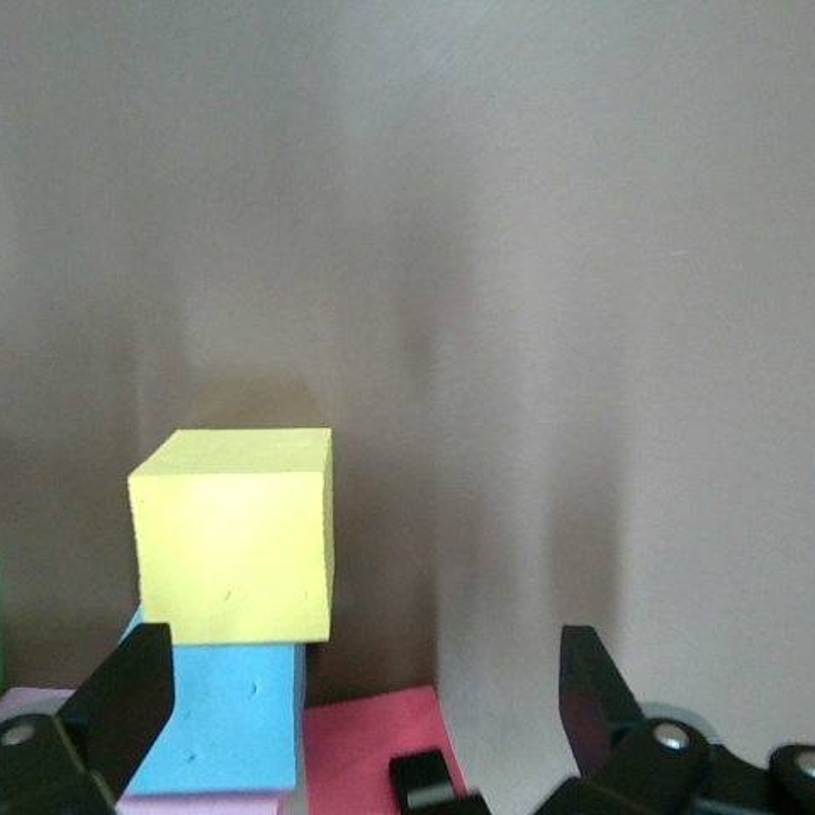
A scanner reads this picture one horizontal line at a time, beginning with the bottom line. Which of the light blue block at (230, 734) or the yellow block at (230, 505) does it reach first?
Answer:
the light blue block
If the gripper ignored the item closer to the image's top edge, which of the light blue block at (230, 734) or the yellow block at (230, 505) would it pick?
Answer:
the light blue block
